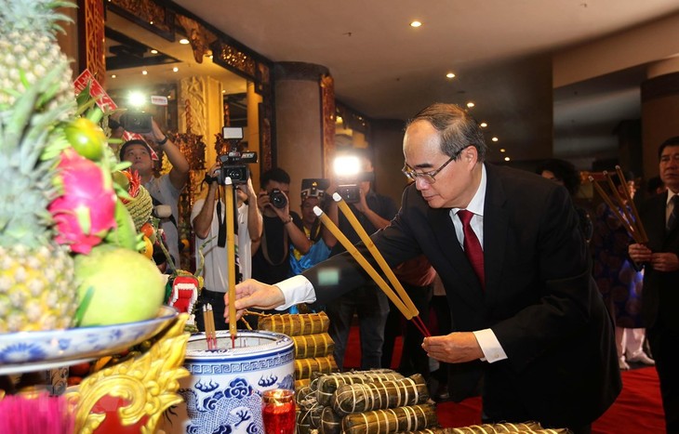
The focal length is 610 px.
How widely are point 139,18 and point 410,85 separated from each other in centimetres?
480

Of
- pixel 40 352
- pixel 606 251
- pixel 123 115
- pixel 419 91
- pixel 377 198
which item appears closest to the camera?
pixel 40 352

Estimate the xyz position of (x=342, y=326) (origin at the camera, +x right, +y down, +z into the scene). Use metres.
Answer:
(0.02, 0.68, 3.75)

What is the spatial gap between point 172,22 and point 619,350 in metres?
4.53

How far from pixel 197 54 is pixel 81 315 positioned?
529 centimetres

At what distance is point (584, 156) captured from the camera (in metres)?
14.3

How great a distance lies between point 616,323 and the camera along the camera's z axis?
4840 millimetres

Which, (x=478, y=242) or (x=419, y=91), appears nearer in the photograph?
(x=478, y=242)

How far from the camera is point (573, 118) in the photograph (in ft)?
31.5

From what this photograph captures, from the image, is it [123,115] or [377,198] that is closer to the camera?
[123,115]

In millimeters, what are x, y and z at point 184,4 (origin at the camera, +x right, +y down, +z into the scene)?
(-1325, -1822, 5184)

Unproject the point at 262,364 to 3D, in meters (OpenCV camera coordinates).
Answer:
(-0.11, 0.21, 0.84)

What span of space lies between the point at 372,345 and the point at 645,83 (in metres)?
5.10

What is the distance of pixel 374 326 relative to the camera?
12.2 ft

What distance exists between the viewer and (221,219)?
10.4 ft

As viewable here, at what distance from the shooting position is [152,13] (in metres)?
4.75

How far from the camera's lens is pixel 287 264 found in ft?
12.1

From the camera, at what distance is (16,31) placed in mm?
546

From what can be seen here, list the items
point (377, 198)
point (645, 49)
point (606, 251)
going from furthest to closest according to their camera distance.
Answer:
point (645, 49), point (606, 251), point (377, 198)

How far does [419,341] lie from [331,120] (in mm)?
4381

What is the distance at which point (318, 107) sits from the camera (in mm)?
7426

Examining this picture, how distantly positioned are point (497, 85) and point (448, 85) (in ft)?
2.40

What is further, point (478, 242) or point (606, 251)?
point (606, 251)
